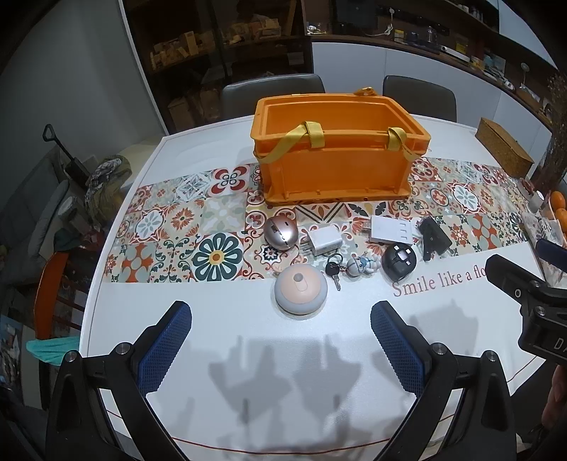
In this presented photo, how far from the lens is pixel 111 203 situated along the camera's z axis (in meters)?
0.968

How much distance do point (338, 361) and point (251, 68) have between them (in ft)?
5.048

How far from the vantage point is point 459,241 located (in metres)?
0.317

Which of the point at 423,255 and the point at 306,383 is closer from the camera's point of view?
the point at 306,383

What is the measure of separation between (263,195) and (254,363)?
11.93 inches

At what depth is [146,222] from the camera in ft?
1.419

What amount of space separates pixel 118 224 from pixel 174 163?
24.0 centimetres

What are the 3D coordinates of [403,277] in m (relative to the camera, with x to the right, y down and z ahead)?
(0.185, 0.055, 0.291)

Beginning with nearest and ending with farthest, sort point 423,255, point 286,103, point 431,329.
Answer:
point 431,329
point 423,255
point 286,103

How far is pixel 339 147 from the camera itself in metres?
0.299

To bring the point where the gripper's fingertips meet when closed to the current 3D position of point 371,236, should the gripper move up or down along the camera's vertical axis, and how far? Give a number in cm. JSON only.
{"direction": "up", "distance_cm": 4.2}

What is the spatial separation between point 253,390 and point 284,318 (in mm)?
111

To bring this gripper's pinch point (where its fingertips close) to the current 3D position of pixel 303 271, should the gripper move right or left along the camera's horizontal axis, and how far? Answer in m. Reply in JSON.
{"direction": "right", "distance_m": 0.030}

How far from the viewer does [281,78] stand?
0.618m

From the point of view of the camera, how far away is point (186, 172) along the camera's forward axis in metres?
0.514

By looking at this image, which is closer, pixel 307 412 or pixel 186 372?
pixel 307 412

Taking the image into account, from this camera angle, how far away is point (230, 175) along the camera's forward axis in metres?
0.481

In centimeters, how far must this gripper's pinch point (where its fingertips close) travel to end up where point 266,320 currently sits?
18.1

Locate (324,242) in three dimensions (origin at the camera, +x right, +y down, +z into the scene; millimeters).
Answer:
(66, 2, 325)

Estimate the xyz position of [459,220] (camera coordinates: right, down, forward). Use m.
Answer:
(0.373, -0.044, 0.342)

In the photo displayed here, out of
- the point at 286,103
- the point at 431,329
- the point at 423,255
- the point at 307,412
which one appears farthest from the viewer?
the point at 286,103

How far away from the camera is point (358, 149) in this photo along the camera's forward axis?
298 mm

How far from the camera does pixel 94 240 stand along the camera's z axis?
118.5 cm

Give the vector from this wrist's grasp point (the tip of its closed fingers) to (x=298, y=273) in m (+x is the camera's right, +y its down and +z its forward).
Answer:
(0.023, 0.008, 0.161)

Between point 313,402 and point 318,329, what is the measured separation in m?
0.103

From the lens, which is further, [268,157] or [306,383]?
[268,157]

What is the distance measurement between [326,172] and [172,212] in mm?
331
